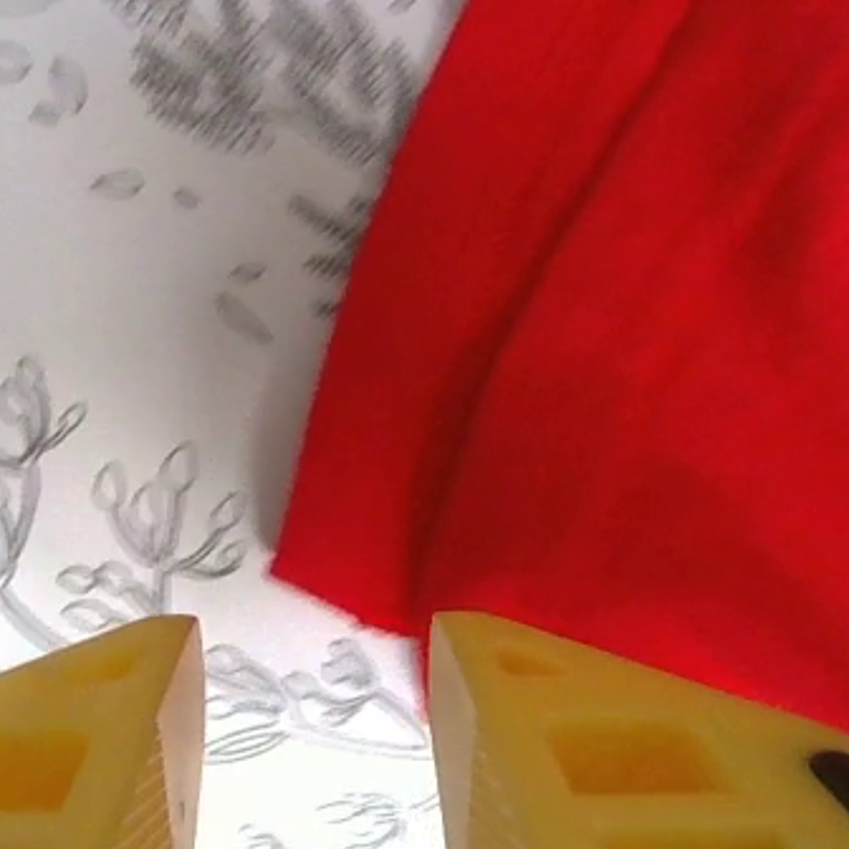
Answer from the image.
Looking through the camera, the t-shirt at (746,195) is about 129 millimeters away.
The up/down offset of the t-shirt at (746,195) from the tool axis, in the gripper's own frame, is 27 millimeters up.
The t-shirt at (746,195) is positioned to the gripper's right.
